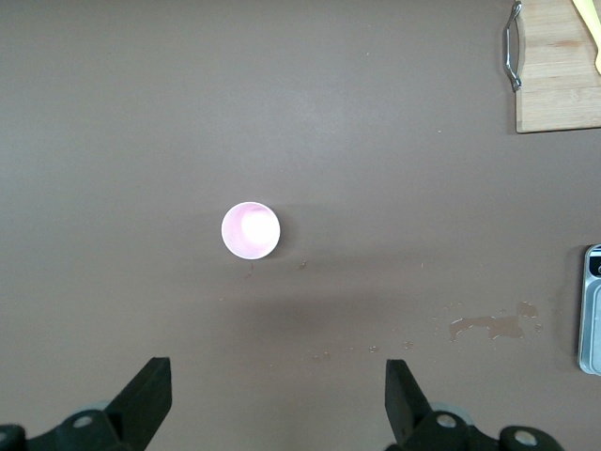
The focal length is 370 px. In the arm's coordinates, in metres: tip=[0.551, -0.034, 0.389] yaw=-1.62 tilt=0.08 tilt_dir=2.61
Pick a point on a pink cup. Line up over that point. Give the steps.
Pink cup: pixel (249, 225)
Where the gripper would land: (306, 229)
Error right in the picture ≈ -0.085 m
Error up in the picture ≈ 0.008 m
Picture right, in the arm's axes = (cos(yaw), sin(yaw)) = (cos(-1.62), sin(-1.62)) = (-0.049, -0.999)
Picture up, in the arm's axes = (-sin(yaw), cos(yaw)) = (0.999, -0.049)
Move = error right × picture right + error up × picture up = -0.085 × (-0.049, -0.999) + 0.008 × (0.999, -0.049) = (0.012, 0.085) m
Target = tip + move = (0.551, -0.034) + (0.012, 0.085) = (0.563, 0.051) m
Distance to move = √(0.012² + 0.085²) = 0.086 m
Lined up already (within 0.02 m)? 0.086 ≥ 0.02, so no
